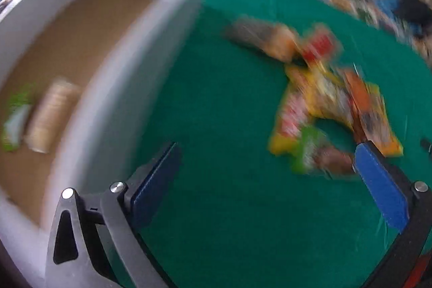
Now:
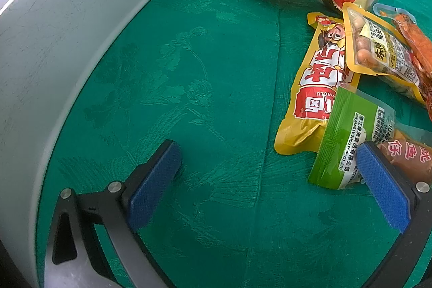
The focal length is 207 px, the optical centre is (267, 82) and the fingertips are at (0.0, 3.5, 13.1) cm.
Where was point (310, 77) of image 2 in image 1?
[287, 114]
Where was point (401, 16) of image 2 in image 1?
[351, 73]
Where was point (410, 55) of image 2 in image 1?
[349, 102]
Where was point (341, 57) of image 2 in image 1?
[305, 103]
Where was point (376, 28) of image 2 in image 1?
[329, 85]
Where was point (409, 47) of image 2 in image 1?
[350, 97]
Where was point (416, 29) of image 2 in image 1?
[359, 82]
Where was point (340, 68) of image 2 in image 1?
[304, 110]
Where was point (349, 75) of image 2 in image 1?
[309, 114]
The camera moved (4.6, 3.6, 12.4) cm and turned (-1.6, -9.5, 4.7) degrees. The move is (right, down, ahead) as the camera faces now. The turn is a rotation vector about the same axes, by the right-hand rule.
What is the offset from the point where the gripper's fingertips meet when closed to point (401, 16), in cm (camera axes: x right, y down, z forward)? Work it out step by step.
Same point in image 1: (351, 73)
Lens distortion: too large to triangulate
Depth ≈ 19.2 cm
Right of the camera ≈ 15.4 cm
Down from the camera ≈ -7.6 cm
From the fingertips = (right, down, depth) - fingertips = (15.4, -7.6, 19.2) - (0.0, 3.5, 13.1) = (15.4, -11.1, 6.1) cm
Between the fingers? no
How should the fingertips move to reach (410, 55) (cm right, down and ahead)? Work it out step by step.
Same point in image 1: (349, 102)
Lens distortion: too large to triangulate
Depth ≈ 16.4 cm
Right of the camera ≈ 13.8 cm
Down from the camera ≈ -2.6 cm
From the fingertips = (right, down, depth) - fingertips = (13.8, -2.6, 16.4) - (0.0, 3.5, 13.1) = (13.8, -6.1, 3.3) cm
Between the fingers? no
